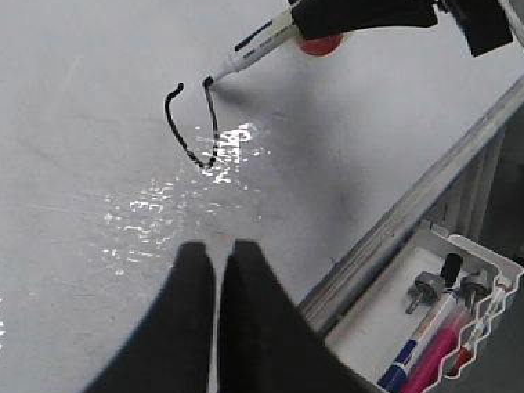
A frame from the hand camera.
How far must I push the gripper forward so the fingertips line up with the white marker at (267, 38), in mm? 282 mm.
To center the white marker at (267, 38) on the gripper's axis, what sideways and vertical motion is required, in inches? It's 1.3 in to the right and 1.3 in down.
